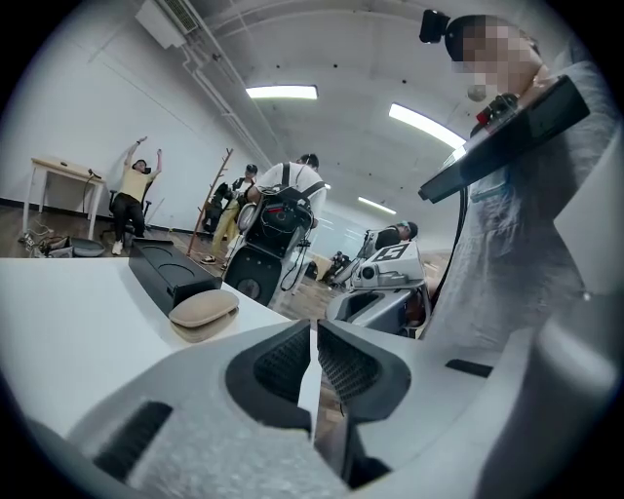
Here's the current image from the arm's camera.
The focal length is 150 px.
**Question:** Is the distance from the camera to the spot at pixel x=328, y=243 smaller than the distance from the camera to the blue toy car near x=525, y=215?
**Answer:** not in this picture

**Question:** Which lies at the greater depth: the case near x=203, y=310 or the spot at pixel x=180, y=217?
**Answer:** spot at pixel x=180, y=217

